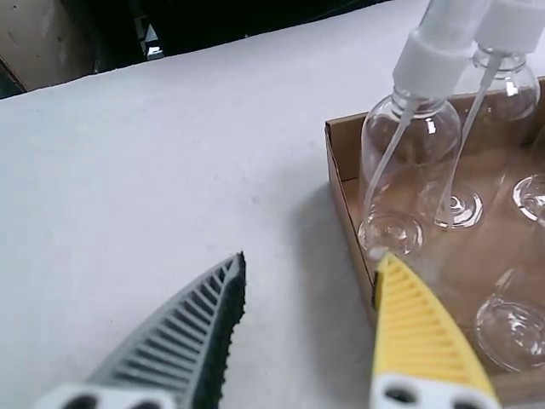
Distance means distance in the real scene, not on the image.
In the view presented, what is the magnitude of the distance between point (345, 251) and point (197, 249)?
0.093 metres

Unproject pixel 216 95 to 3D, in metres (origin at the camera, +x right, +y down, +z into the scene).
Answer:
(-0.052, -0.103, 0.357)

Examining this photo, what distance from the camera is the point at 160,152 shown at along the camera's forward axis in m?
0.316

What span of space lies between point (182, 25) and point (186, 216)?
377 millimetres

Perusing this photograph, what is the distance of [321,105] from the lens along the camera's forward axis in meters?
0.325

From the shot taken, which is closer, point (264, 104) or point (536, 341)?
point (536, 341)

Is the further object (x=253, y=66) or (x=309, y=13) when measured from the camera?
(x=309, y=13)

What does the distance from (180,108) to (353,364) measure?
262 millimetres

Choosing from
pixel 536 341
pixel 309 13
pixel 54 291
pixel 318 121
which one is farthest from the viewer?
pixel 309 13

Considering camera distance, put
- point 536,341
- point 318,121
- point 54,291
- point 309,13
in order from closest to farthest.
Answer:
point 536,341 < point 54,291 < point 318,121 < point 309,13

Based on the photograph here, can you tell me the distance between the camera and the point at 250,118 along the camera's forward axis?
1.072 ft

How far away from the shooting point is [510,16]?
0.515 feet

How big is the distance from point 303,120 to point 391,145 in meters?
0.151

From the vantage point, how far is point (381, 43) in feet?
1.220

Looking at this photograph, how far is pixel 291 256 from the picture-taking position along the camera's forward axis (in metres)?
0.235

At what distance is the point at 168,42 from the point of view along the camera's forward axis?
56.6 cm

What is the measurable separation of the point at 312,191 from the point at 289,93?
11.8 cm

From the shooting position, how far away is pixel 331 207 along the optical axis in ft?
0.835

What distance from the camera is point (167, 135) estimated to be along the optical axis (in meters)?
0.328

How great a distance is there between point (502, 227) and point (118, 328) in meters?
0.230

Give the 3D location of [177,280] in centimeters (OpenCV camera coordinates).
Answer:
(-5.8, 4.6, 23.5)

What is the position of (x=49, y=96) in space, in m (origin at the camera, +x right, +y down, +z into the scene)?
(-0.230, -0.112, 0.397)

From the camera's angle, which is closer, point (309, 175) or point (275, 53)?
point (309, 175)
